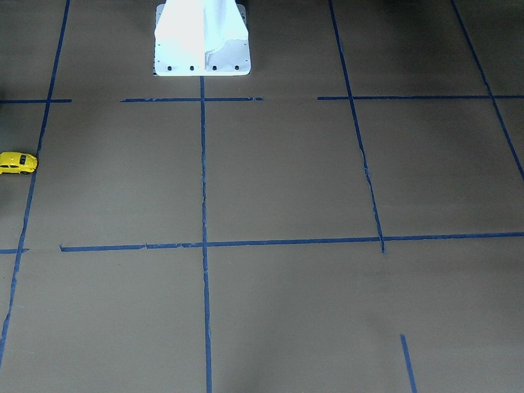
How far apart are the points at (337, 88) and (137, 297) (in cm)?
74.2
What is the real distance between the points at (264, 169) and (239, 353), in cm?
42.1
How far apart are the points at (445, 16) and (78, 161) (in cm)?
117.5
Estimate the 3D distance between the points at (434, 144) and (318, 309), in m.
0.535
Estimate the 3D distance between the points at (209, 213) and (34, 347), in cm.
44.1
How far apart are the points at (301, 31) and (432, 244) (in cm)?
70.1
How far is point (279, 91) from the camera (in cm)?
101.9
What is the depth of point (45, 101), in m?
0.970
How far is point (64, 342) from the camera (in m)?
0.742
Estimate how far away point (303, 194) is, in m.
0.893
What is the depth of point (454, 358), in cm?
75.8
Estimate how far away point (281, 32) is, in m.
1.116
